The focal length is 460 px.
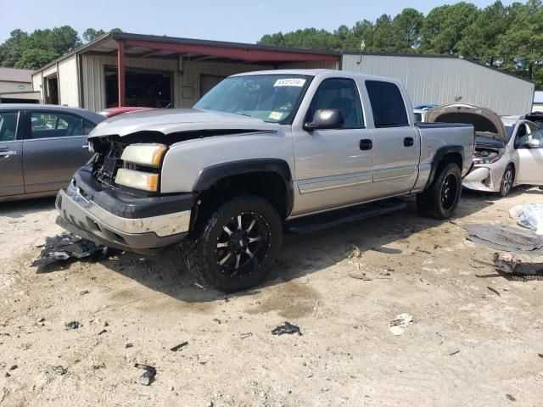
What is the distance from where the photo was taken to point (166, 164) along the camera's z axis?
3.43 metres

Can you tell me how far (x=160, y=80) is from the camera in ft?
59.3

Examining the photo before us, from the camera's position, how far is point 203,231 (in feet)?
12.2

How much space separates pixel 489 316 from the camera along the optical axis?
3.83 m

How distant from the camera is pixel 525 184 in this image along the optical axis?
9.91m

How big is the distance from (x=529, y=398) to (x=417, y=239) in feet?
10.8

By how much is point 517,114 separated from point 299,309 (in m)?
26.4

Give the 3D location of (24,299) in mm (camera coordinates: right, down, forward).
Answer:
(-2054, 800, 3859)

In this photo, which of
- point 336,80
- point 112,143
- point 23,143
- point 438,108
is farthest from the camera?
point 438,108

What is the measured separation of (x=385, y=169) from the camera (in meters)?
5.35

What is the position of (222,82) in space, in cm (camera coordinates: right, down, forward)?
(-57, -140, 539)

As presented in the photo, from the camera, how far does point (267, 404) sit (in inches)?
104

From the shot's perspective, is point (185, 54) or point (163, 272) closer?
point (163, 272)

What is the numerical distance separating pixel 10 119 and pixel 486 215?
732 centimetres

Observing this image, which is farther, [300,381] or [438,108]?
[438,108]

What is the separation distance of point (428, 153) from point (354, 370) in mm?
3904

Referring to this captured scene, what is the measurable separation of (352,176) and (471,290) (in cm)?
160

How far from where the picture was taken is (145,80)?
1827cm

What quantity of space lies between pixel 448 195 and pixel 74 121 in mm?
5734

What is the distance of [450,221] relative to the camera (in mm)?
6973

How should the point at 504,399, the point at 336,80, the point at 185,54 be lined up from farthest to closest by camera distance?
the point at 185,54, the point at 336,80, the point at 504,399

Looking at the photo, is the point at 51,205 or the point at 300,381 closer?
the point at 300,381

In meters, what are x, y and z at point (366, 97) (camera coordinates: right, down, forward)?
(1.07, -1.19, 5.20)
